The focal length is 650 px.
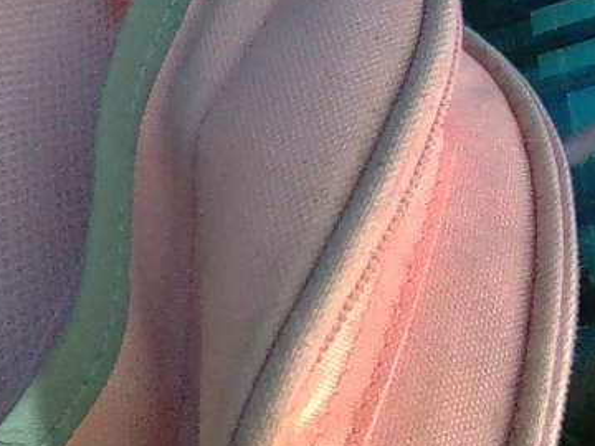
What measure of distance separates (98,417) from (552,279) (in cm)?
7.9

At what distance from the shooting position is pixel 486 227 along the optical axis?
0.380ft

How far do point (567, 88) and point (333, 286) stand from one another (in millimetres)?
645

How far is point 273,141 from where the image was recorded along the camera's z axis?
0.09m

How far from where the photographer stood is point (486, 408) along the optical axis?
0.10 metres

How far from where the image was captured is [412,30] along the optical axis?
0.10 metres

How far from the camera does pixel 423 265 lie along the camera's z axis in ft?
0.36

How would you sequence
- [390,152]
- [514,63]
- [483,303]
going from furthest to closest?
[514,63] > [483,303] > [390,152]

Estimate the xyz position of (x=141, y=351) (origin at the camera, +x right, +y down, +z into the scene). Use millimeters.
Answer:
(-26, 21, 102)

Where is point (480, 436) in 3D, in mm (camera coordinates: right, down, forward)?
(28, 34, 103)

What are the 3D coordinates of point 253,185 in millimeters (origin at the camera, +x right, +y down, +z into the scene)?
(-6, -5, 90)

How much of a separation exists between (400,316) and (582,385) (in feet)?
0.31

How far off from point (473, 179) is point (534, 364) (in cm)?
3.3

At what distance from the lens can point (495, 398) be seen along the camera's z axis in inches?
4.17

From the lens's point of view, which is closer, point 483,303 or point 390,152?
point 390,152

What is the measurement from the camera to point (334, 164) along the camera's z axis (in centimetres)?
8.8

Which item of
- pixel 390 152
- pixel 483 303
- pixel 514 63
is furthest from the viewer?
pixel 514 63

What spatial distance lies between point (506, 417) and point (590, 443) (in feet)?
0.25

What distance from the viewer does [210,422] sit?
78 mm

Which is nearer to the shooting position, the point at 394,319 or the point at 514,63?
the point at 394,319

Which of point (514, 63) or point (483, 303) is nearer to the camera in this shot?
point (483, 303)

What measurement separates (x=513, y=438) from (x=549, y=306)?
0.90 inches

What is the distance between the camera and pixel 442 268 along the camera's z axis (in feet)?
0.36
